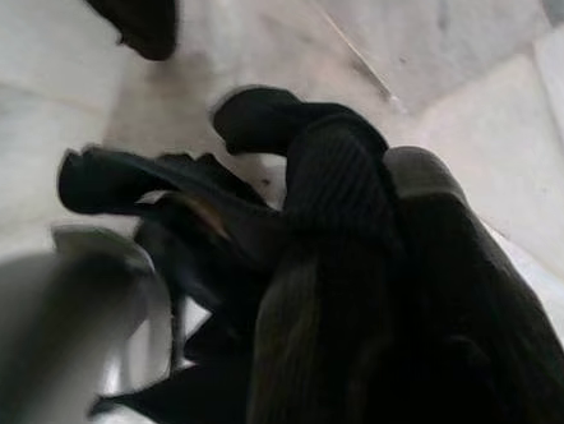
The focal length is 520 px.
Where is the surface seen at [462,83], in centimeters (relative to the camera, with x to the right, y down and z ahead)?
(22.9, -16.2, 64.7)

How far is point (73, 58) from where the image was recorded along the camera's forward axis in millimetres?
582

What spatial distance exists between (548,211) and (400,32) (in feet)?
0.99

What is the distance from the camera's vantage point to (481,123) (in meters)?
0.65

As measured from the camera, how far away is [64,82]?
0.58 m

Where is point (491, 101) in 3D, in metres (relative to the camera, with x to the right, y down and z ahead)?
(0.269, -0.141, 0.654)

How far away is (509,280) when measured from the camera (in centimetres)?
6.2

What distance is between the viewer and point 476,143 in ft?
2.14

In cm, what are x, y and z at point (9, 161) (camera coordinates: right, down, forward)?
(-30.3, -5.6, 57.8)

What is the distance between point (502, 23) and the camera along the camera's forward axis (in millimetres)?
651

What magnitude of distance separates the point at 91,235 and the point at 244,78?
36.3 cm

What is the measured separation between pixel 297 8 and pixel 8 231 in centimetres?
42.1

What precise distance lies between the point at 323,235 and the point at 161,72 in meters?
0.57

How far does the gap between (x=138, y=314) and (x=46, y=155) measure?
0.37 m

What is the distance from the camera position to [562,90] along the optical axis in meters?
0.67

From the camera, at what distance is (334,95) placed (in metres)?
0.62

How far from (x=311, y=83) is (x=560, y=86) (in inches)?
13.09

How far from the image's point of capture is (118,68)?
0.59 meters
